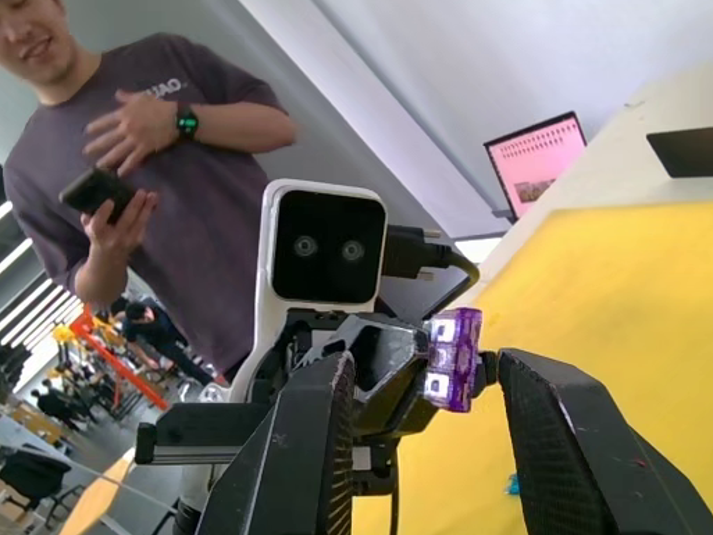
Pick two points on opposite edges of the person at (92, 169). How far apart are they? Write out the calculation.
Real size: about 46.7 cm
Endpoints: (43, 264), (163, 34)
Size in pixels = sqrt((163 - 43)^2 + (264 - 34)^2) = 259 px
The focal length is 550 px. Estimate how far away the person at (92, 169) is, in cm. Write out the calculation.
Distance from the camera = focal length * real size / size in pixels = 550 * 46.7 / 259 = 99.2 cm
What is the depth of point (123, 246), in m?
0.85
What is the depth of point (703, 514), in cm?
6.2
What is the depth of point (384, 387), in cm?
10.7
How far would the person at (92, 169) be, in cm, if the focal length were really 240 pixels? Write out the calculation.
Distance from the camera = focal length * real size / size in pixels = 240 * 46.7 / 259 = 43.3 cm
